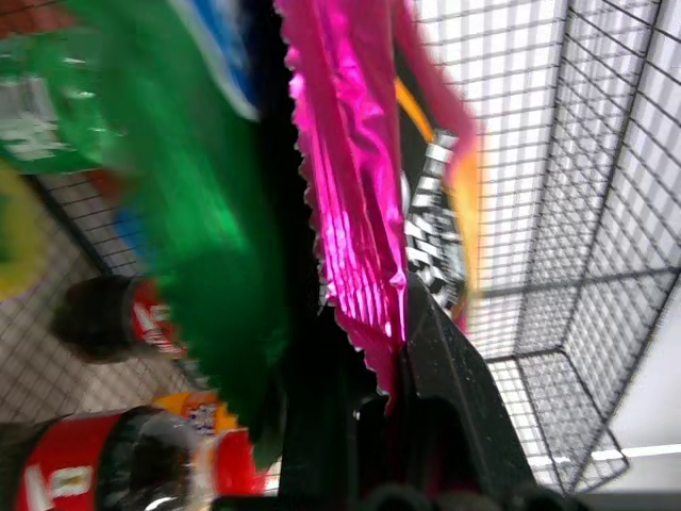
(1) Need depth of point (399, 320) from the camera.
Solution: 2.7 inches.
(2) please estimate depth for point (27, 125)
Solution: 6.7 inches.
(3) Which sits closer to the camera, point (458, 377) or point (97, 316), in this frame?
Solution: Point (458, 377).
